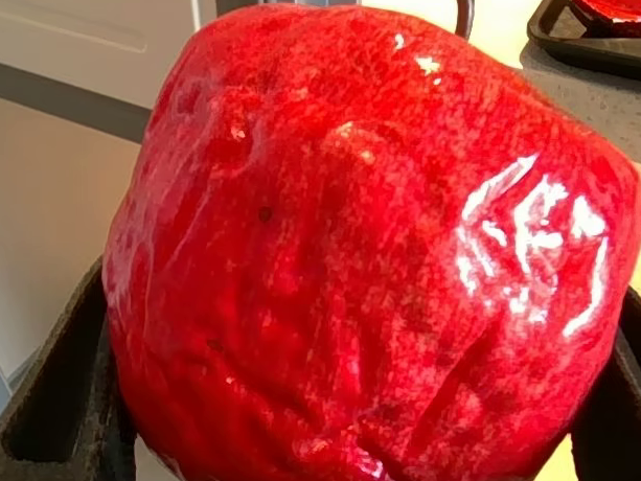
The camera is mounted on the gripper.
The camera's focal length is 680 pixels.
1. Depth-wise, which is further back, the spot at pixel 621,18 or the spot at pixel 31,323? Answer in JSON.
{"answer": "spot at pixel 31,323"}
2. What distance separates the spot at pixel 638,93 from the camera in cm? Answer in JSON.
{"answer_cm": 39.1}
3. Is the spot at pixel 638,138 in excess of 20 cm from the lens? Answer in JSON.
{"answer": true}
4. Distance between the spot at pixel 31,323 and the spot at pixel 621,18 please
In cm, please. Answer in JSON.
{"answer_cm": 92.4}
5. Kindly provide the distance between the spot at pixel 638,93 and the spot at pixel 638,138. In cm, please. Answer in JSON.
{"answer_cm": 2.7}
